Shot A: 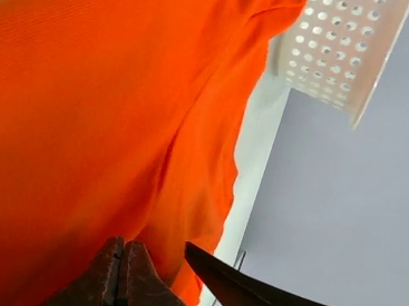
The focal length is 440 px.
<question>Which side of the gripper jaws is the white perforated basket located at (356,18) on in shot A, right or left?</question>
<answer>right</answer>
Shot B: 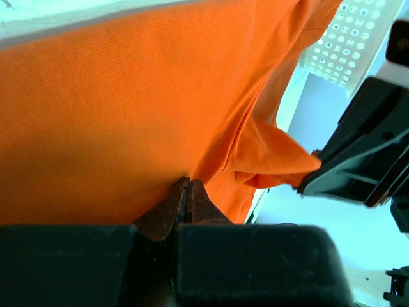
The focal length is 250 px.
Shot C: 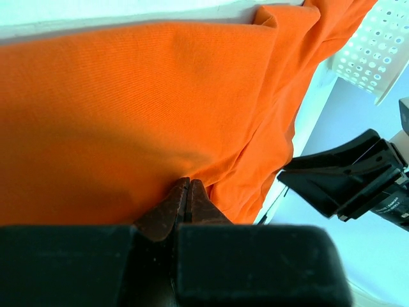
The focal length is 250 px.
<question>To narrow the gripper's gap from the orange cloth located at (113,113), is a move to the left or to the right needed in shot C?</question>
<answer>left</answer>
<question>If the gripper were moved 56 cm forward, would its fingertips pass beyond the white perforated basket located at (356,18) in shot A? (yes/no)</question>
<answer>yes</answer>
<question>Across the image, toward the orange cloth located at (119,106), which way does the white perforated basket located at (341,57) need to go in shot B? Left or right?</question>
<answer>left</answer>
